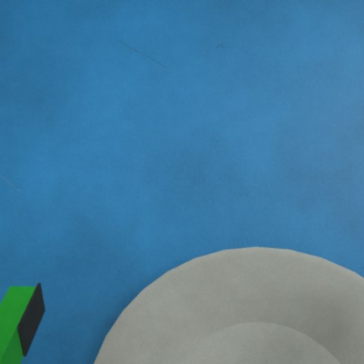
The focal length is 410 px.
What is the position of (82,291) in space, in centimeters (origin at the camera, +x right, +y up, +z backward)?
(-4.7, -5.2, -19.1)

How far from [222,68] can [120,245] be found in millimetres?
97

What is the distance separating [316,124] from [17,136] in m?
0.15

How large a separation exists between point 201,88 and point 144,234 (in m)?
0.07

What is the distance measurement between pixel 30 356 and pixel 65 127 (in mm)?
111

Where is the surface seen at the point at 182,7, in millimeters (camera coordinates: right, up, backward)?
(0, 87, -202)

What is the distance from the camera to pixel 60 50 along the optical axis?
21.2cm

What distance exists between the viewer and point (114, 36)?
0.21m

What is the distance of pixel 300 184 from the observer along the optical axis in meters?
0.18

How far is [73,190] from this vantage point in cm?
19.9

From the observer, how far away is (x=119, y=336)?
0.541 feet

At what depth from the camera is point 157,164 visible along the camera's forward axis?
19.3 cm

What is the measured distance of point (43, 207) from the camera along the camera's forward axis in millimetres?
201

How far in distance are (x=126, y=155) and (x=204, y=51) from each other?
0.06m

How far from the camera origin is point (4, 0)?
0.22 metres

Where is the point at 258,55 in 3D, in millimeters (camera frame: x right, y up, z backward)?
(36, 59, -191)

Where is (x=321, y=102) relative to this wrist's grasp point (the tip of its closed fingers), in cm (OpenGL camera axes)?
(5.4, 7.1, -6.0)

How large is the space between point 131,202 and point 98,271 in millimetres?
36

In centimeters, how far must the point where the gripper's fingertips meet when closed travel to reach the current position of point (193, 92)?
10.7

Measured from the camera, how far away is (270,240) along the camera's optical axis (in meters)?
0.18
